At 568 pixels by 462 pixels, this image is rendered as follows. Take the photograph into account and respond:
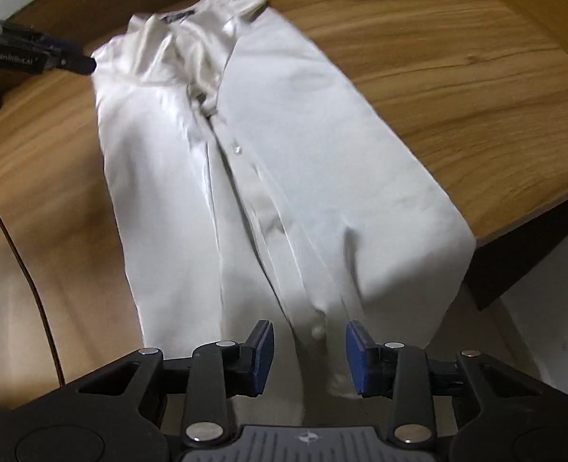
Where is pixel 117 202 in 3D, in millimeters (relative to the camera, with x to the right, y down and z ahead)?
(-133, -24, 262)

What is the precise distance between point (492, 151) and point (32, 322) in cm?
41.9

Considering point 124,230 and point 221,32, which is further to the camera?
point 221,32

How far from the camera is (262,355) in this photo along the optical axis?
0.099 m

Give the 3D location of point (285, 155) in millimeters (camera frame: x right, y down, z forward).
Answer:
(0, -56, 263)

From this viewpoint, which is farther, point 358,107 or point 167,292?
point 358,107

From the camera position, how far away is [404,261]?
0.737ft

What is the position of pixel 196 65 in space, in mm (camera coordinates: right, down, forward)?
(-94, -171, 334)

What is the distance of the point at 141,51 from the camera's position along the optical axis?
0.358 m

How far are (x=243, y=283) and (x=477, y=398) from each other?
6.37 inches

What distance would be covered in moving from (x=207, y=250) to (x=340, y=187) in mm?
103

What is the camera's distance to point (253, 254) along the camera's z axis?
0.219 meters

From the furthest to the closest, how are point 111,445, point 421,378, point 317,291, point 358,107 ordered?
point 358,107 → point 317,291 → point 421,378 → point 111,445

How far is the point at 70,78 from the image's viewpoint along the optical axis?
0.413m

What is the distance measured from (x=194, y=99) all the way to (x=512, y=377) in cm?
31.6

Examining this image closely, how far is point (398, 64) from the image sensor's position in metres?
0.343

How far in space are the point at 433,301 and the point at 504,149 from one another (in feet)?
0.513

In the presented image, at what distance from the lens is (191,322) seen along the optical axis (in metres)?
0.203

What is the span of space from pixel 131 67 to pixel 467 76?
376mm

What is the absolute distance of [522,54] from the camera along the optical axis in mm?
348

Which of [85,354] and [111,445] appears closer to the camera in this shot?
[111,445]

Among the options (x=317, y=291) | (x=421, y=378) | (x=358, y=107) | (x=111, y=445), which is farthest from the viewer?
(x=358, y=107)

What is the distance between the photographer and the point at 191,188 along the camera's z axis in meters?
0.254
